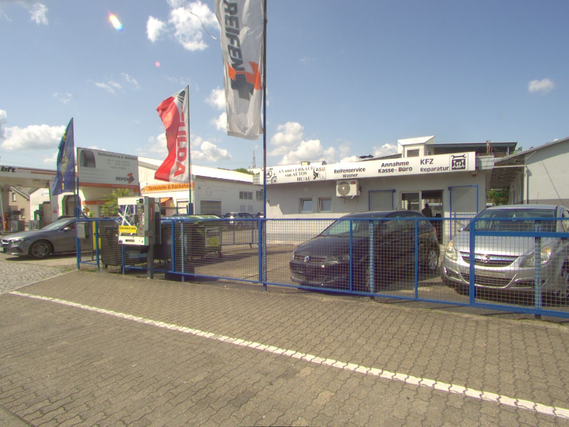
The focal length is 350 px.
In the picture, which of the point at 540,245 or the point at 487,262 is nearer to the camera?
the point at 540,245

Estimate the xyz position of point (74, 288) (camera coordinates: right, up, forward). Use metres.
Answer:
(-4.17, -1.43, 6.82)

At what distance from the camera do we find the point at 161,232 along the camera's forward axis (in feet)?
25.6

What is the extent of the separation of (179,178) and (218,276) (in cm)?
571

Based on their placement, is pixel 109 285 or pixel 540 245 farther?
pixel 109 285

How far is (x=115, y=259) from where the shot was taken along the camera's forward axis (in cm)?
863

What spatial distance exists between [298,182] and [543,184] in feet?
75.2

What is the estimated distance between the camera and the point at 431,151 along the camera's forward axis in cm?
7456

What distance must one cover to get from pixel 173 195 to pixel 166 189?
1.00 metres

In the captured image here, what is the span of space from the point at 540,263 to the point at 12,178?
3307cm

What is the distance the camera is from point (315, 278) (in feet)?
20.7

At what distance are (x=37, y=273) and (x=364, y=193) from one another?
1172 cm

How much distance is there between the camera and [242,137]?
19.1 ft

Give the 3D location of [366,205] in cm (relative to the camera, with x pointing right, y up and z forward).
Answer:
(348, 30, 1488)

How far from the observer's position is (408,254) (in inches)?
197

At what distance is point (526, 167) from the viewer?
92.0 ft

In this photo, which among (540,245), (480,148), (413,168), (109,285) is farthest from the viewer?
(480,148)

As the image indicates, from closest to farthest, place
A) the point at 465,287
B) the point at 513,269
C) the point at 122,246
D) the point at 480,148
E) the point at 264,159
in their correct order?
the point at 513,269
the point at 465,287
the point at 264,159
the point at 122,246
the point at 480,148

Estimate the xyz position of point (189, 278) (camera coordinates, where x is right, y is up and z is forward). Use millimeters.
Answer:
(-2180, -1426, 7874)

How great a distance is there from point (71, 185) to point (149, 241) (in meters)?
12.3

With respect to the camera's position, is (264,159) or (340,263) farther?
(264,159)

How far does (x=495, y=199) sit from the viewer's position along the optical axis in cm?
5965

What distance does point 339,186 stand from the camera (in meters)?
14.9
